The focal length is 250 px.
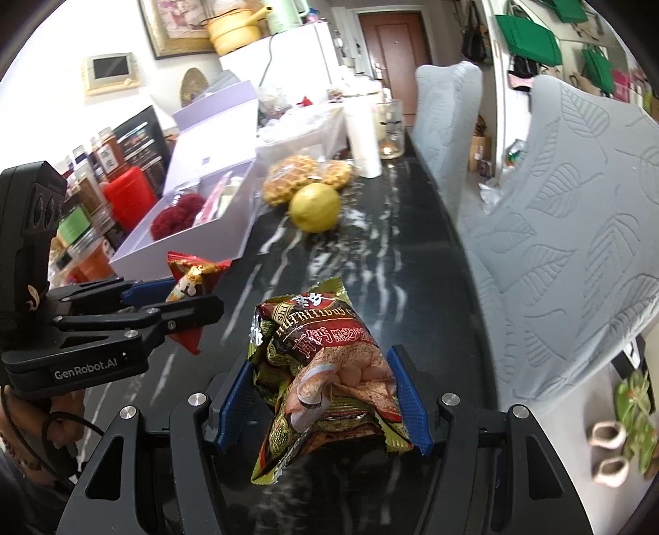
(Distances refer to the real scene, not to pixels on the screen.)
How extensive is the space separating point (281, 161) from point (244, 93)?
0.955 ft

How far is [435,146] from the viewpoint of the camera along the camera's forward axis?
1.753ft

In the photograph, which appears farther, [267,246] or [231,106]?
[231,106]

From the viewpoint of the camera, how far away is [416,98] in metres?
2.84

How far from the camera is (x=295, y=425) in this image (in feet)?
0.24

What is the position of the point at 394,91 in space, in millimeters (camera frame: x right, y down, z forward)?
(1024, -2761, 2830)

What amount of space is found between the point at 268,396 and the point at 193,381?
12.5 cm

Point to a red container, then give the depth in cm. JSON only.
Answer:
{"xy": [128, 198], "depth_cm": 38.1}

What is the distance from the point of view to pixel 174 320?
121 mm

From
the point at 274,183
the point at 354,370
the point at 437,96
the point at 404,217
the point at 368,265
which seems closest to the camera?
the point at 354,370

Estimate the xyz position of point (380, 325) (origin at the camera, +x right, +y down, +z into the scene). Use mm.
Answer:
(43, 34, 187)

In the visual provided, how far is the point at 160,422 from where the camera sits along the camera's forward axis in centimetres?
6.0

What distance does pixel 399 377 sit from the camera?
91 millimetres

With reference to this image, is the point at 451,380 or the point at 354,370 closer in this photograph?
the point at 354,370

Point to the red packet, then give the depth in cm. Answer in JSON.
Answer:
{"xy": [190, 284], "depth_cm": 14.4}

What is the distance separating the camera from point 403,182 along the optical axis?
34.1 centimetres

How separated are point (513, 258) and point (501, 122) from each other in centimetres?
165.3

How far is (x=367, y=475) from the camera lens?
0.373ft

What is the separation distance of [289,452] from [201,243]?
10.39 inches
